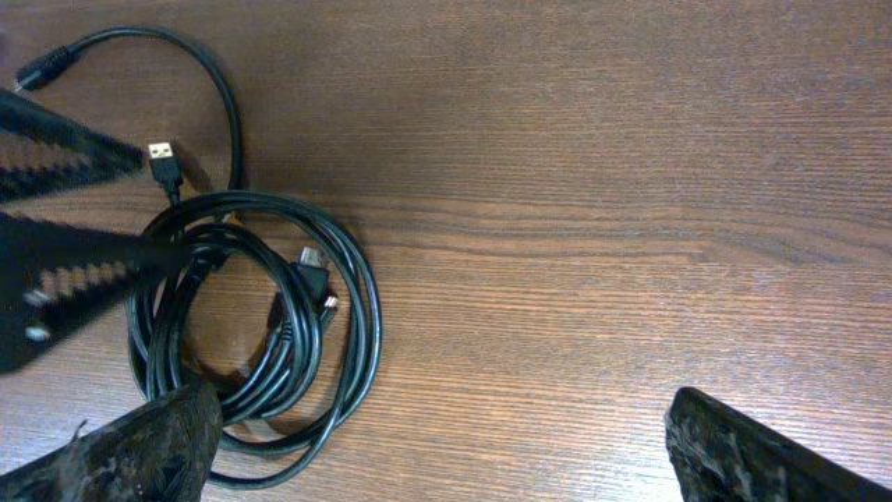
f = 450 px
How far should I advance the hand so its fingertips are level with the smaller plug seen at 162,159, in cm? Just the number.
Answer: 20
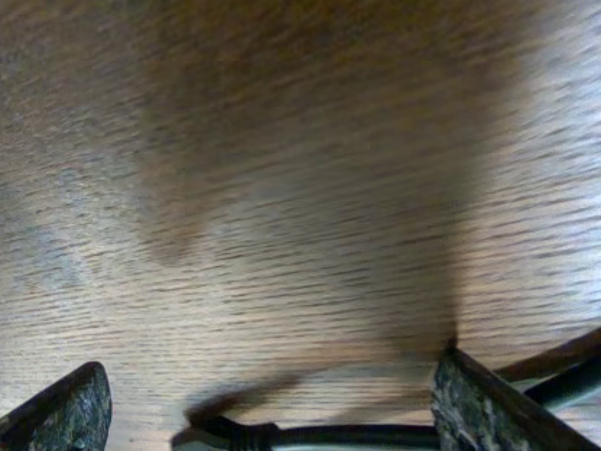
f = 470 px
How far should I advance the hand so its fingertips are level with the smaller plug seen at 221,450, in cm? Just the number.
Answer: 3
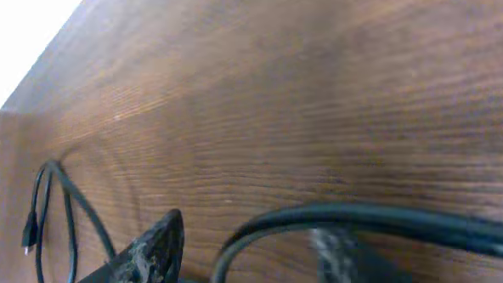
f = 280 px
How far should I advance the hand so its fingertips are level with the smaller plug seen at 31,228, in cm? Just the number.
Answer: 21
